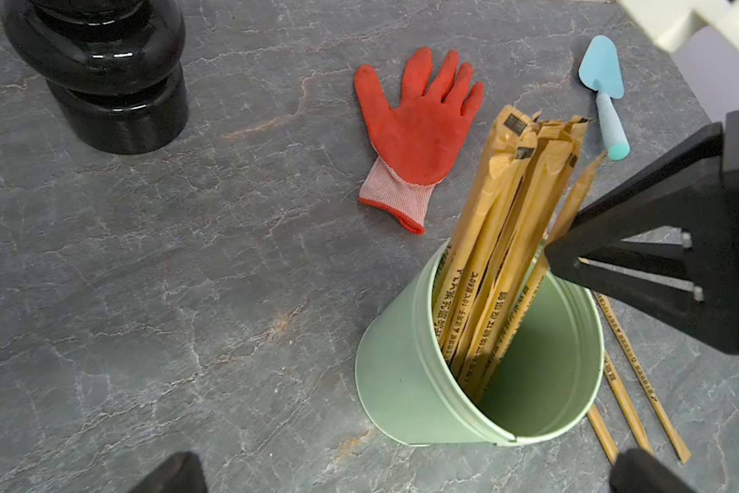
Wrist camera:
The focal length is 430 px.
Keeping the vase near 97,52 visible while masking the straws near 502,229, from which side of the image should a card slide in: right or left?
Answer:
right
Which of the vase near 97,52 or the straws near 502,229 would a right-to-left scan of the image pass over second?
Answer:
the vase
